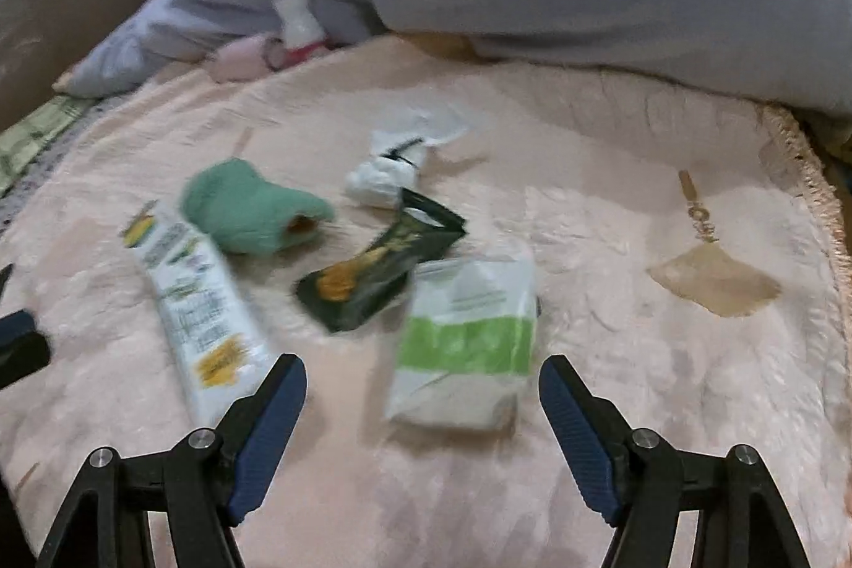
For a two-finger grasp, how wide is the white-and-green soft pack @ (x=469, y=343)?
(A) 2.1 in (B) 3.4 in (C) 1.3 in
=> (A) 2.1 in
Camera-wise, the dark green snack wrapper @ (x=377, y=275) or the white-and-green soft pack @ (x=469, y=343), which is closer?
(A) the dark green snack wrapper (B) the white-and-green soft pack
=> (B) the white-and-green soft pack
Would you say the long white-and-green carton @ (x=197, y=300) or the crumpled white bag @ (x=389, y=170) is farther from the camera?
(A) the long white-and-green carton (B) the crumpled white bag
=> (B) the crumpled white bag
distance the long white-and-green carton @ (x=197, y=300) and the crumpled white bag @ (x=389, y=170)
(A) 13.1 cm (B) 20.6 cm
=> (A) 13.1 cm
